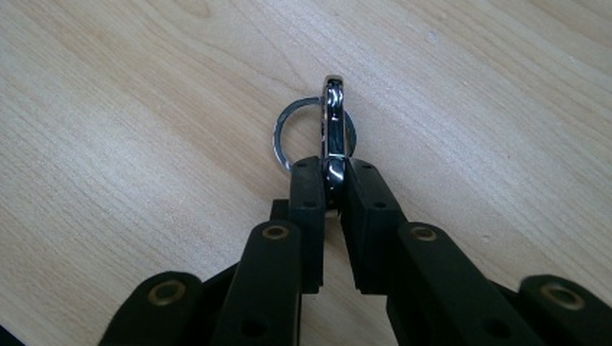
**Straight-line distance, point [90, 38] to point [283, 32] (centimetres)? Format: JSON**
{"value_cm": 7.4}

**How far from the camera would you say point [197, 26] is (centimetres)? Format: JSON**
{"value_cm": 12.0}

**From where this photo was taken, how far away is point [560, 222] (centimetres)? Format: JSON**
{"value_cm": 11.6}

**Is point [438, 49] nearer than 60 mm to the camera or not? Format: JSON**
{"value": false}

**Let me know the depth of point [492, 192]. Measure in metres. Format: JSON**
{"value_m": 0.116}

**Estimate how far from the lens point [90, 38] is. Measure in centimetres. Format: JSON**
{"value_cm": 11.9}

